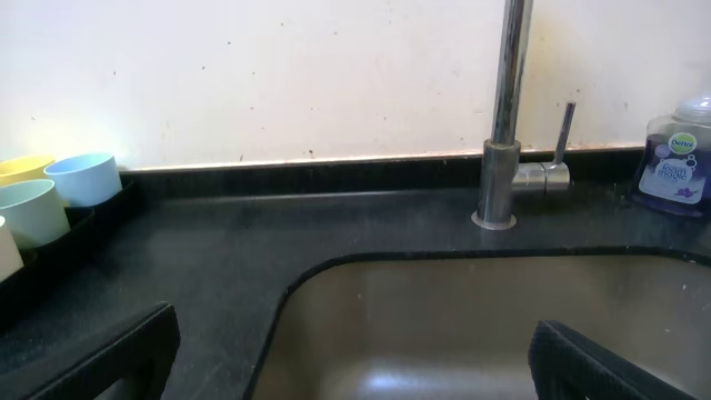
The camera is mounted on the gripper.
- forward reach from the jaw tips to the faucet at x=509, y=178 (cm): 28.2
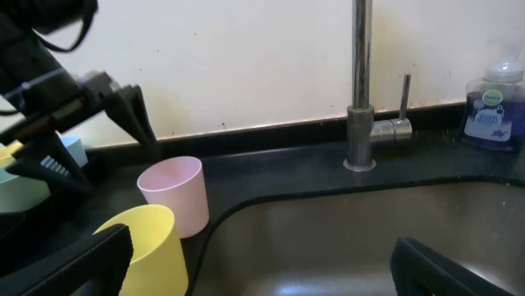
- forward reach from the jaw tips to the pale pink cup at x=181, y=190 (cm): 17.8
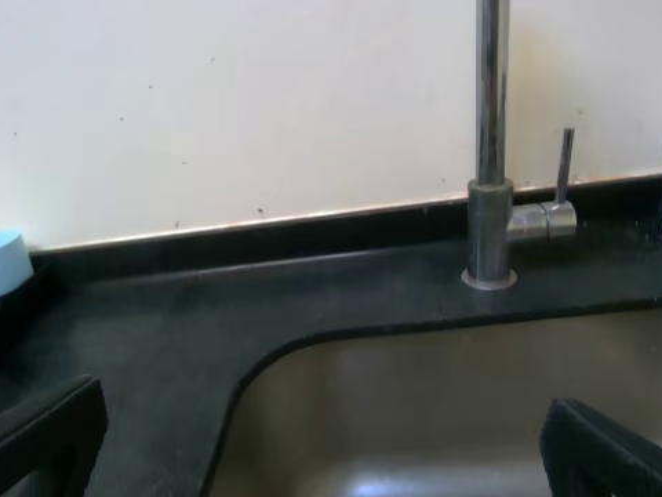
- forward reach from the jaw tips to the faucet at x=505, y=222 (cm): 28.5
